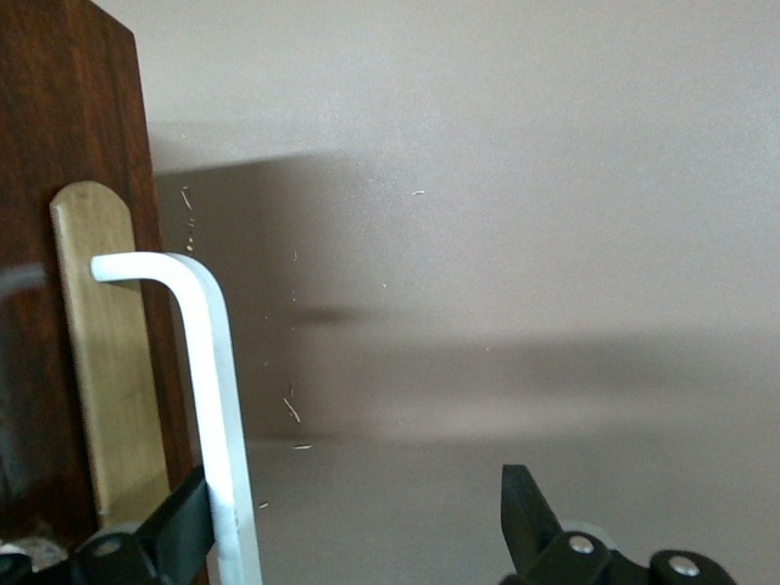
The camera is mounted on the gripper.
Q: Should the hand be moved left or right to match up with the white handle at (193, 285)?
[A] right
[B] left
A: B
